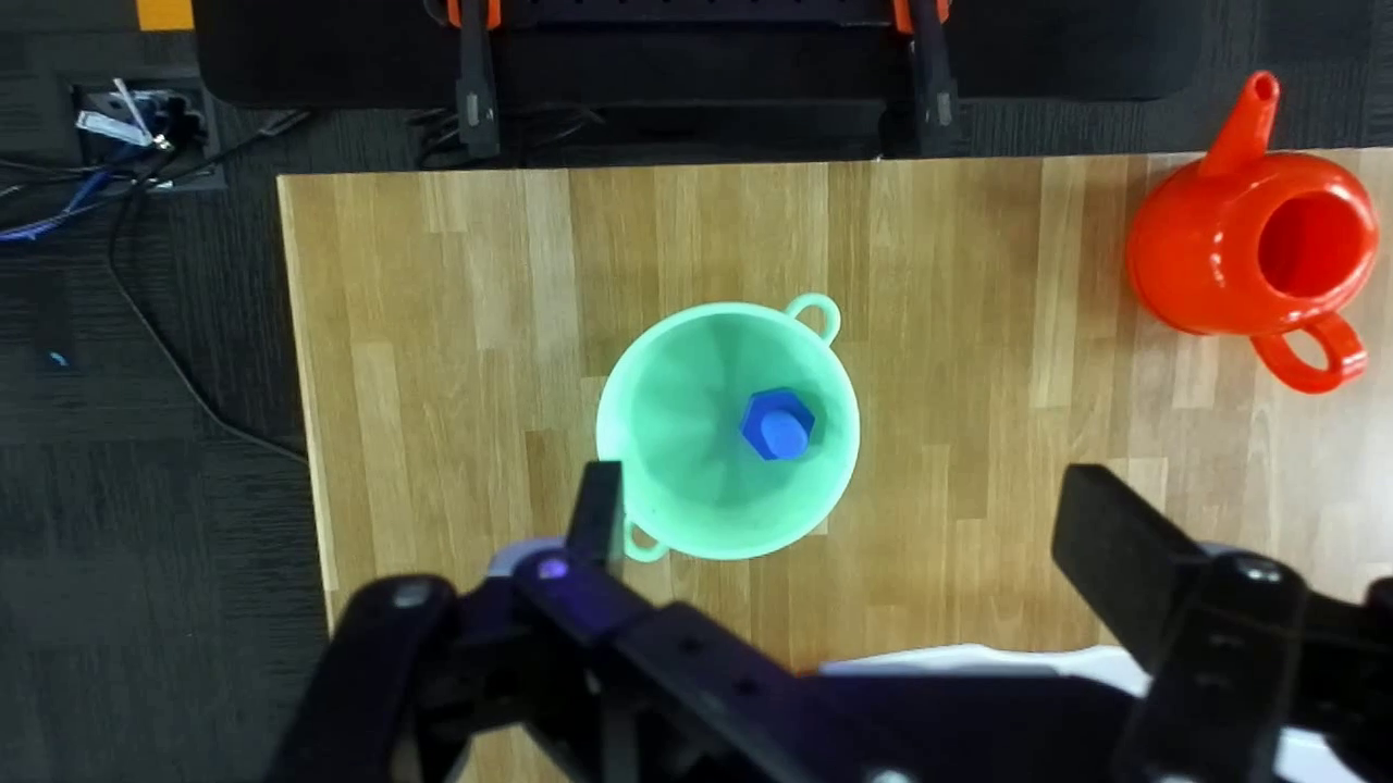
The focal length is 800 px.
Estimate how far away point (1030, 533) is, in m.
0.543
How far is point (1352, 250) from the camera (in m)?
0.429
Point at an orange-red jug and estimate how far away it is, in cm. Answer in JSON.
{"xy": [1252, 245], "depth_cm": 42.7}
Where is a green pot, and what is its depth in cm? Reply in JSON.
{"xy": [687, 447], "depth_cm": 53.5}
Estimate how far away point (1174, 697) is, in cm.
8.3
